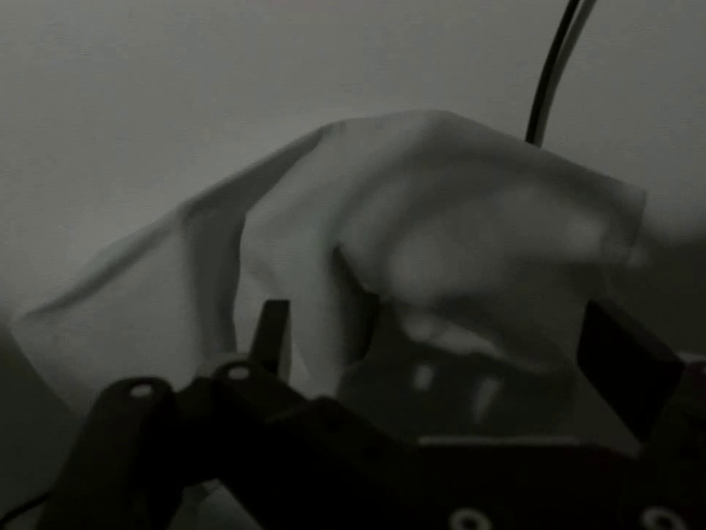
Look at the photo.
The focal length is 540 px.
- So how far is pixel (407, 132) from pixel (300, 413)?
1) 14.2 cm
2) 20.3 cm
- 1
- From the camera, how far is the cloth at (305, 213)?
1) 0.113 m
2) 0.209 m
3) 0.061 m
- 2
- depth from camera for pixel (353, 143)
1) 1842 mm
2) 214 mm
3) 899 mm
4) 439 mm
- 2
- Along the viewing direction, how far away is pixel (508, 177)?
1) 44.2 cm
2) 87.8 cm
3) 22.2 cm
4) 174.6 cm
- 3
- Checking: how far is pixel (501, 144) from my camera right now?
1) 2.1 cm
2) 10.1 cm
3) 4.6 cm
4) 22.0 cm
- 4
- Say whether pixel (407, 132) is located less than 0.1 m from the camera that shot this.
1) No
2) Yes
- 1
